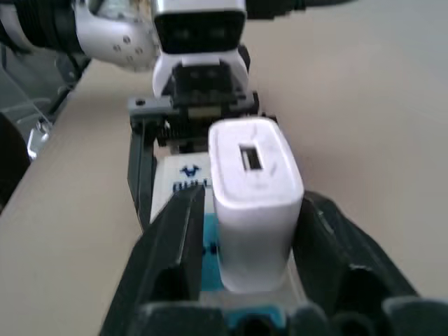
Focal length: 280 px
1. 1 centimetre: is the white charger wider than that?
yes
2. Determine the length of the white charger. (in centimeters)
5.9
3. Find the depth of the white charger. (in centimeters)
7.6
